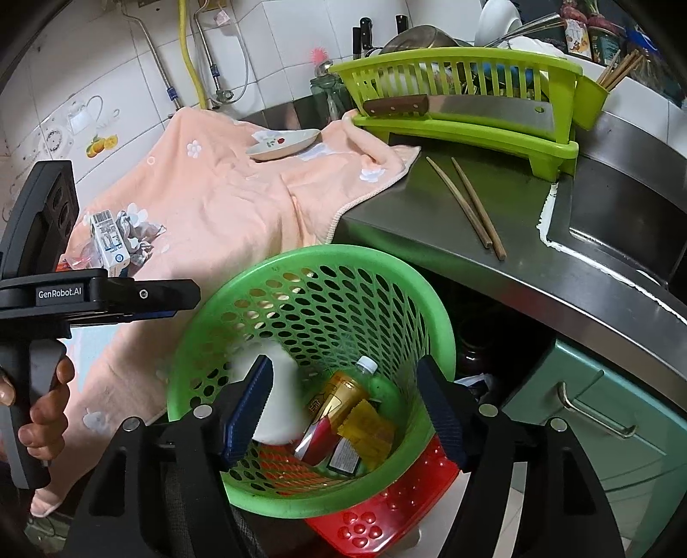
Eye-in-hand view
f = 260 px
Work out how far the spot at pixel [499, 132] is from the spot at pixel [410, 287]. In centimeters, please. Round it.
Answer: 25 centimeters
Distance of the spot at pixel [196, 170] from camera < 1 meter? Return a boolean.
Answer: True
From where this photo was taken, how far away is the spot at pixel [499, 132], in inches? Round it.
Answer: 10 inches
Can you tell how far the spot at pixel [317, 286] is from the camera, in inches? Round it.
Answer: 13 inches
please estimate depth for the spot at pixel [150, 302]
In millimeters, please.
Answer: 119 millimeters
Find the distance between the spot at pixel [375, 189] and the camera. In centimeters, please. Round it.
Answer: 30 centimeters
